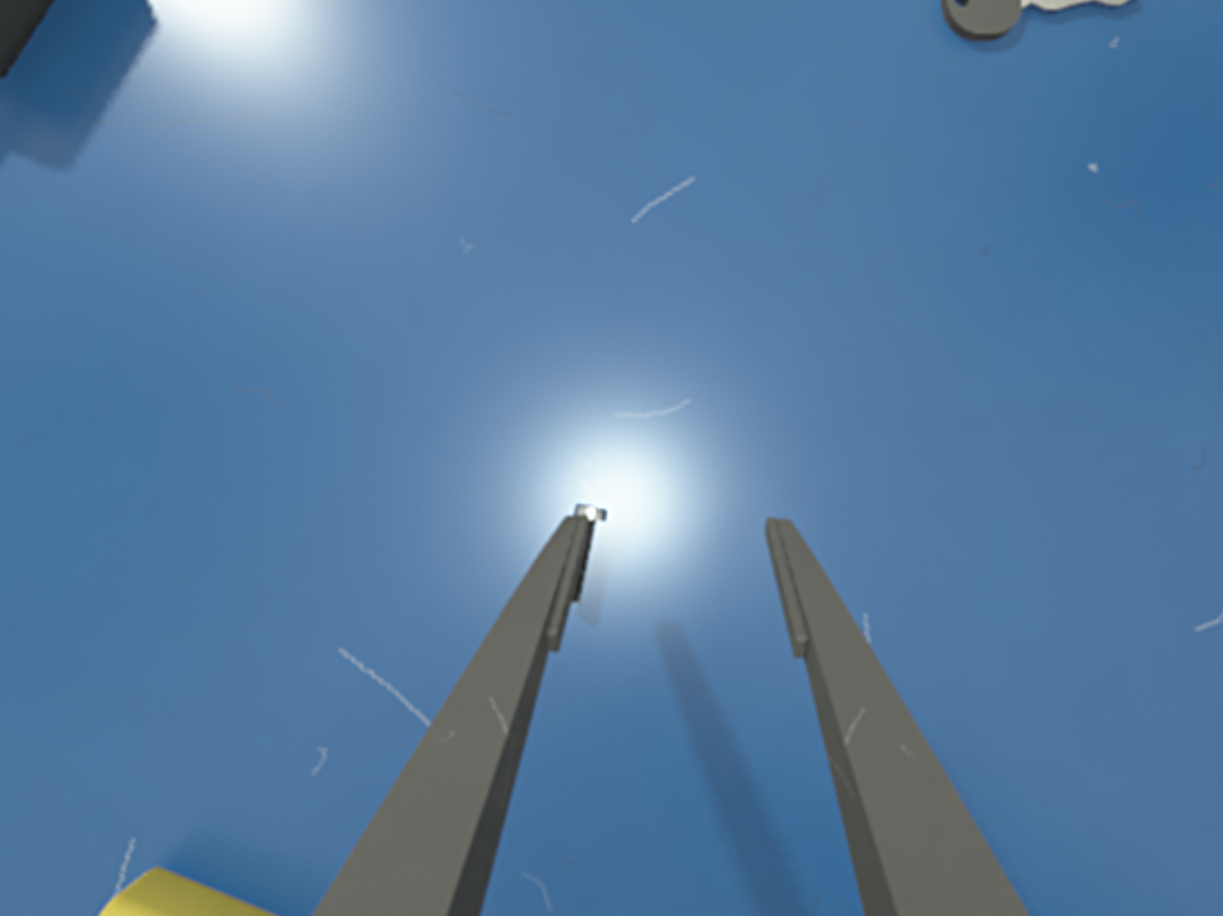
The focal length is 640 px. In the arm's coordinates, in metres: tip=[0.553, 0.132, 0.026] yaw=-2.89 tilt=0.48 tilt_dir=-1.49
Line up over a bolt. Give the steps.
Bolt: pixel (594, 516)
Where the gripper would land: (669, 519)
Offset right in the image ≈ -0.017 m
Offset up in the image ≈ 0.000 m
Image right, in the arm's axes = (cos(yaw), sin(yaw)) = (cos(-2.89), sin(-2.89)) = (-0.969, -0.249)
Image up, in the arm's axes = (-sin(yaw), cos(yaw)) = (0.249, -0.969)
Move = offset right × image right + offset up × image up = -0.017 × (-0.969, -0.249) + 0.000 × (0.249, -0.969) = (0.016, 0.004) m
Target = tip + move = (0.553, 0.132) + (0.016, 0.004) = (0.569, 0.136) m
Length of the move = √(0.016² + 0.004²) = 0.016 m
Lined up to begin with (within 0.02 m)? 0.016 < 0.02, so yes
